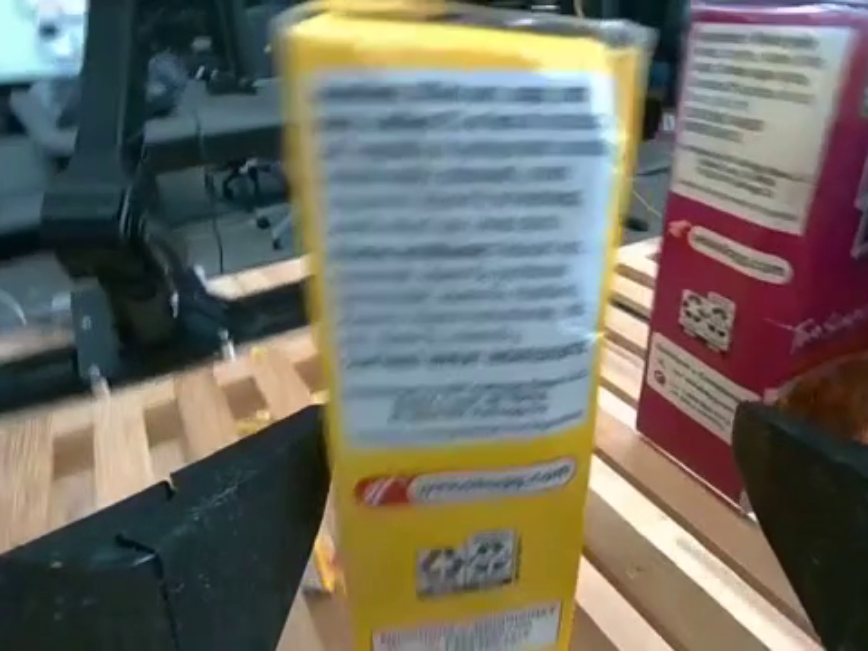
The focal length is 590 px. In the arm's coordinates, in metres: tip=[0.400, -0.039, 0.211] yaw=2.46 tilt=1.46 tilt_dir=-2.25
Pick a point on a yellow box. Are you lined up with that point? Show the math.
Yellow box: pixel (458, 272)
Spot straight below the gripper: (537, 623)
Error right in the image ≈ -0.013 m
Error up in the image ≈ -0.018 m, ignoring height (the point only appears above the landing spot because of the viewpoint)
Image right, in the arm's axes = (cos(yaw), sin(yaw)) = (cos(2.46), sin(2.46)) = (-0.777, 0.630)
Image up, in the arm's axes = (-sin(yaw), cos(yaw)) = (-0.630, -0.777)
Move = error right × image right + error up × image up = -0.013 × (-0.777, 0.630) + (-0.018) × (-0.630, -0.777) = (0.021, 0.006) m
Target = tip + move = (0.400, -0.039) + (0.021, 0.006) = (0.421, -0.033) m
Distance to move = √(0.021² + 0.006²) = 0.022 m
Lined up (within 0.02 m)? 0.022 ≥ 0.02, so no
